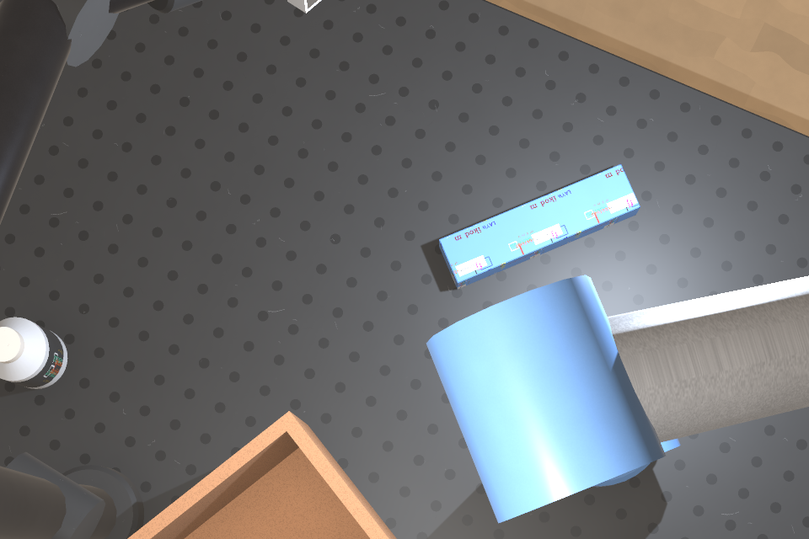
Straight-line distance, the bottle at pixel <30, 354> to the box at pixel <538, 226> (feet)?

1.5 feet.

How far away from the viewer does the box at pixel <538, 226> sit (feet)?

4.7 feet.

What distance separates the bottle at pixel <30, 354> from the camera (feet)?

4.5 feet.

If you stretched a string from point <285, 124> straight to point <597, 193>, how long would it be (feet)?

1.0 feet.

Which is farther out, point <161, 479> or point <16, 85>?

Point <161, 479>.

